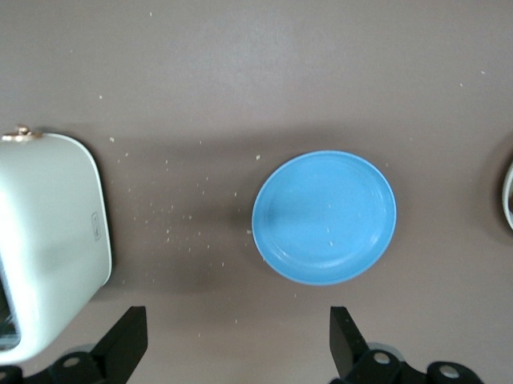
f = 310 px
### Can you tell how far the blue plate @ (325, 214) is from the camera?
It's about 44.3 centimetres away.

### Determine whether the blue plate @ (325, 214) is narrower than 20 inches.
yes

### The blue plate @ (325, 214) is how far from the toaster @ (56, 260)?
Best guess: 33.3 centimetres.

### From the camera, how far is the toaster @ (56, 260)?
The depth is 32.7 centimetres.

